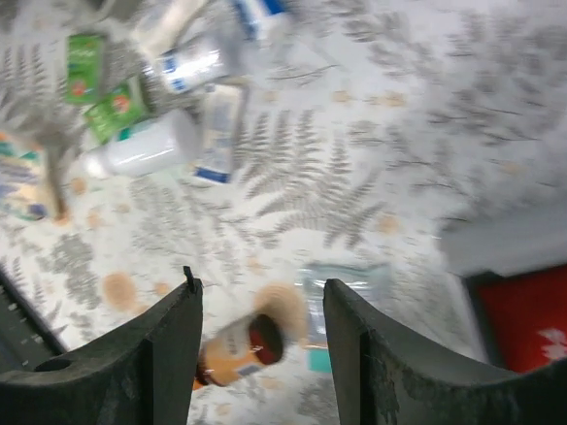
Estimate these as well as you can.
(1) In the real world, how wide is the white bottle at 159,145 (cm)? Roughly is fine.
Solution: 4
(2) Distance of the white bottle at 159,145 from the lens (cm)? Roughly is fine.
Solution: 34
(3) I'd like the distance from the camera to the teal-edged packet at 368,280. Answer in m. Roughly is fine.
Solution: 0.35
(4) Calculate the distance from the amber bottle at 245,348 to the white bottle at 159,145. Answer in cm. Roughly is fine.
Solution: 18
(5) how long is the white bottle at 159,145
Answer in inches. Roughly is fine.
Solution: 4
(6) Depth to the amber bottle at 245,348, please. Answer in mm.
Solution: 352
